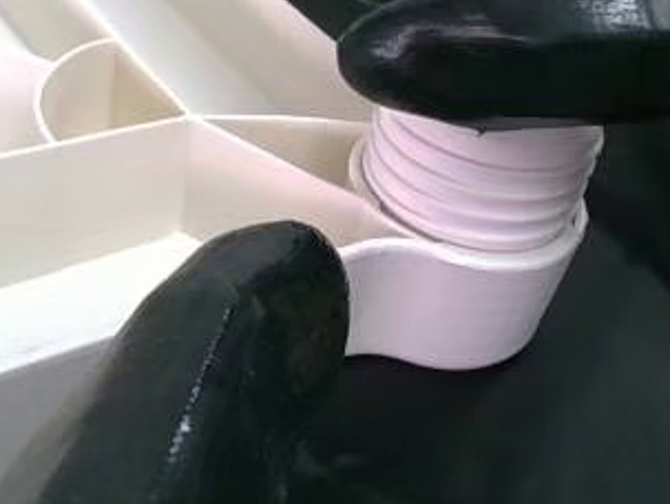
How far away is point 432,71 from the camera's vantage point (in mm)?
138

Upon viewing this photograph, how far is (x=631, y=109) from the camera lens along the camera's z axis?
14.3cm

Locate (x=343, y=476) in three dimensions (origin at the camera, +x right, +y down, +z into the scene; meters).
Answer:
(0.002, 0.042, 0.173)

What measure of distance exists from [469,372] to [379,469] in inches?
1.34

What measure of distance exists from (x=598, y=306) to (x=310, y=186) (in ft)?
0.28

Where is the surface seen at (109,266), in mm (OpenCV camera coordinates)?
(-43, 2, 183)

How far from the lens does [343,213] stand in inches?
7.08

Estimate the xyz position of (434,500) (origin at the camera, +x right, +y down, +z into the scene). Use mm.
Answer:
(19, 46, 171)

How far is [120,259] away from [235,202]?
0.03m

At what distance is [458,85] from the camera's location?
139 mm

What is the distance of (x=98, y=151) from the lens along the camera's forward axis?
18.3cm

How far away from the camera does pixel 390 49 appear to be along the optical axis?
0.14 metres

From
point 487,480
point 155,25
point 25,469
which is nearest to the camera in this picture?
point 25,469

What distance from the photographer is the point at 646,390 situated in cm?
20.0

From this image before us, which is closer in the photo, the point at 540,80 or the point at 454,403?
the point at 540,80

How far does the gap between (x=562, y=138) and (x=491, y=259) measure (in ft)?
0.09

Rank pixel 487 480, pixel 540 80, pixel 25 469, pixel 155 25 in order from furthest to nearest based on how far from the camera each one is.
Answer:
pixel 155 25, pixel 487 480, pixel 540 80, pixel 25 469

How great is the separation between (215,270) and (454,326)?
11.0cm

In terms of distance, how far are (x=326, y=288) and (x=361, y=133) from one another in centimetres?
10.4

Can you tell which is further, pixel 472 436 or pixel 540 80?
pixel 472 436

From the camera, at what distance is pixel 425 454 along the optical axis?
0.588 ft

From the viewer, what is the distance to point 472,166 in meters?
0.17

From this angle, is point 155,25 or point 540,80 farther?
point 155,25
